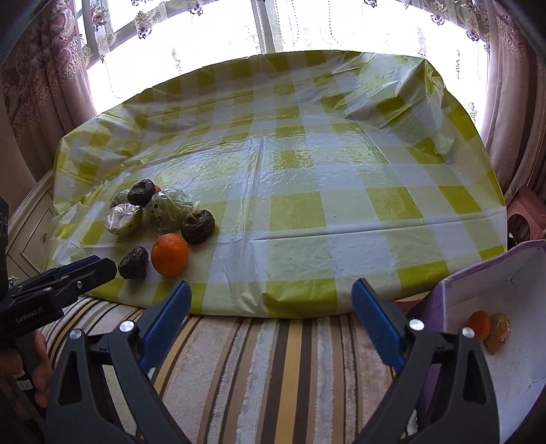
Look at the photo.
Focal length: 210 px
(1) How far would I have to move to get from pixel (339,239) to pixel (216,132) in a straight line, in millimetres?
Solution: Approximately 391 mm.
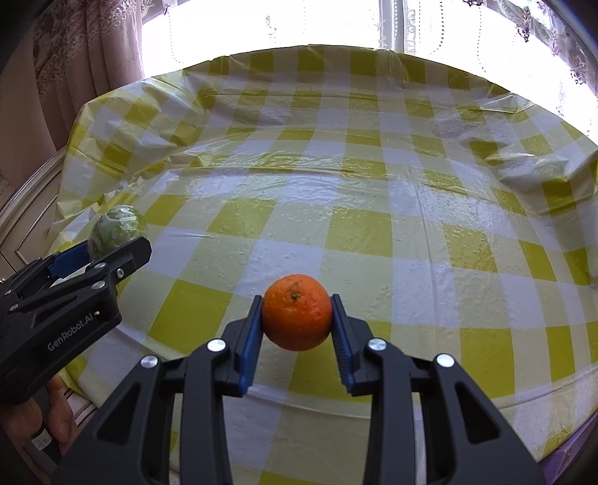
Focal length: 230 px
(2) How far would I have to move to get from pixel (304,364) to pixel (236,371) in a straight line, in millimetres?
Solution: Approximately 72 mm.
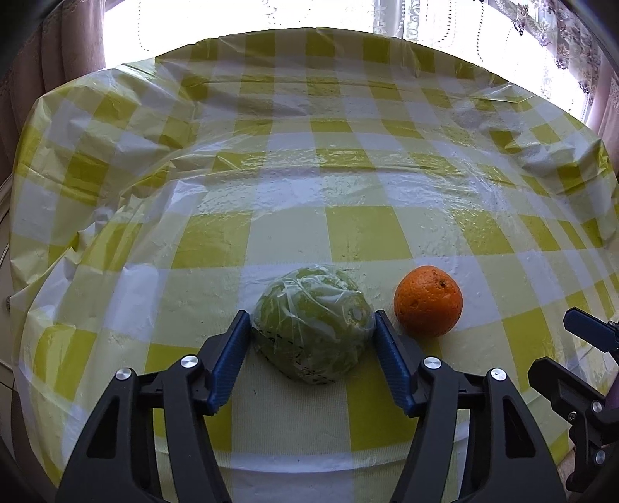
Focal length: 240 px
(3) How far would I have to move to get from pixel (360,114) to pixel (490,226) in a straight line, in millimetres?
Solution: Approximately 265 mm.
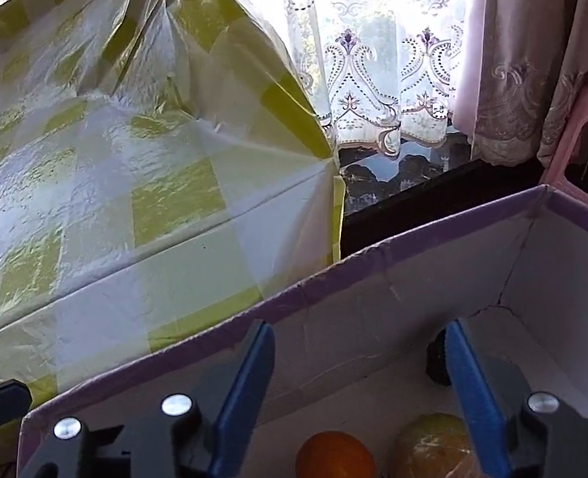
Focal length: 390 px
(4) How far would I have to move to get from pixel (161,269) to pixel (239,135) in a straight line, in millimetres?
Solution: Approximately 104 mm.
